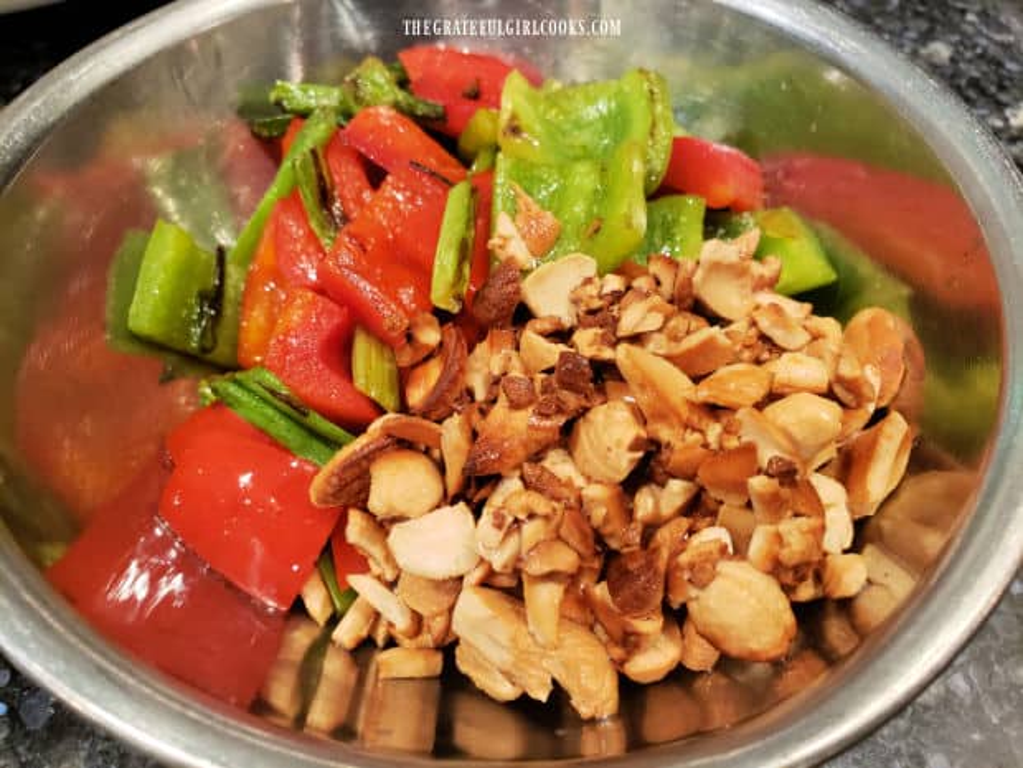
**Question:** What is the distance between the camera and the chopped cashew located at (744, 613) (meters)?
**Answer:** ~0.256 meters.

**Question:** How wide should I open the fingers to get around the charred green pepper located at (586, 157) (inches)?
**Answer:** ~1.6 inches.

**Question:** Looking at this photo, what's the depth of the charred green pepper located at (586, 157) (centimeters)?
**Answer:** ~32.3 centimeters.

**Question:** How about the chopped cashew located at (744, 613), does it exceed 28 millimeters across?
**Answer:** No.

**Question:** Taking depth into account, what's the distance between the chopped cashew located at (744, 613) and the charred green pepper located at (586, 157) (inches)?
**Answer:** ~4.6 inches.

